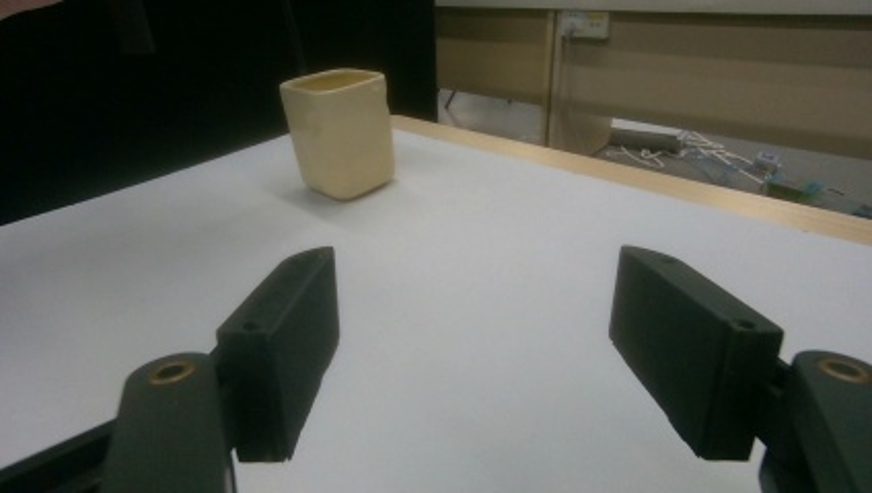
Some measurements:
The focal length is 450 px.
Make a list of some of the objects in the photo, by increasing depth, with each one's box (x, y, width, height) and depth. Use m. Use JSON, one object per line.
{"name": "cream square cup", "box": [280, 68, 115, 131], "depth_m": 0.396}
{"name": "white wall socket", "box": [559, 10, 50, 29], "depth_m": 1.476}
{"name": "white cable", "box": [607, 146, 59, 22], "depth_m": 1.986}
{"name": "white cable", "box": [681, 131, 84, 54], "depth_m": 2.024}
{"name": "grey power strip", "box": [609, 119, 74, 33], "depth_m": 2.087}

